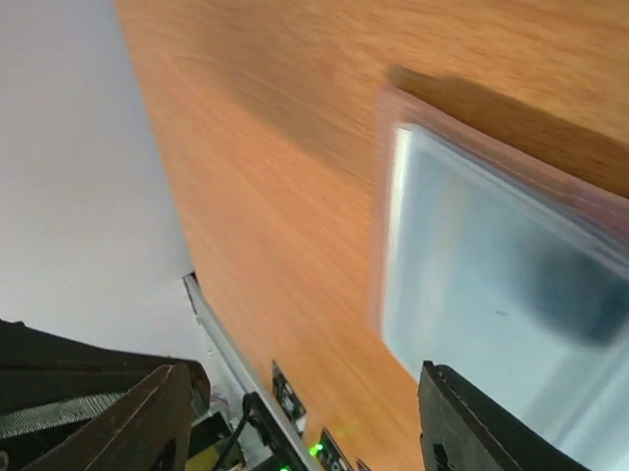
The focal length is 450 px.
Please identify which of pixel column 613, row 128 and pixel column 466, row 254 is nearest the camera.
Answer: pixel column 613, row 128
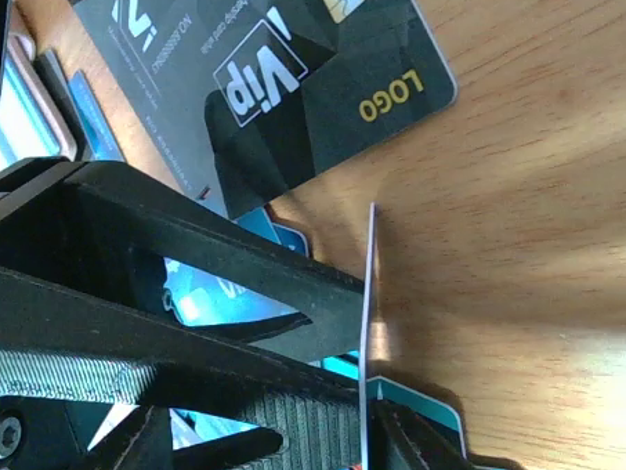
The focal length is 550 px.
Please identify which of pixel column 563, row 109 and pixel column 257, row 250 is nearest the camera.
Answer: pixel column 563, row 109
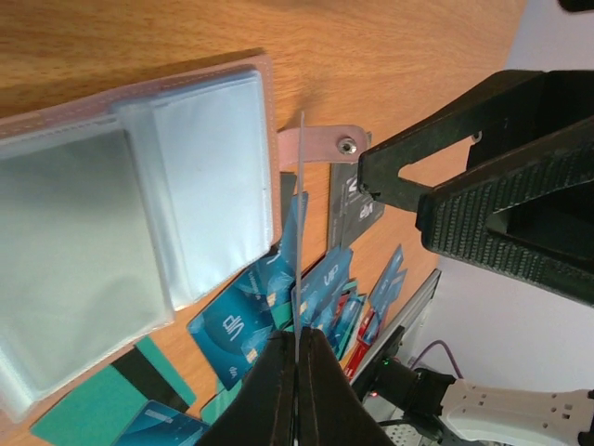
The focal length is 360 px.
Please identify which of pixel column 162, row 345 and pixel column 582, row 203 is nearest the camera.
Answer: pixel column 582, row 203
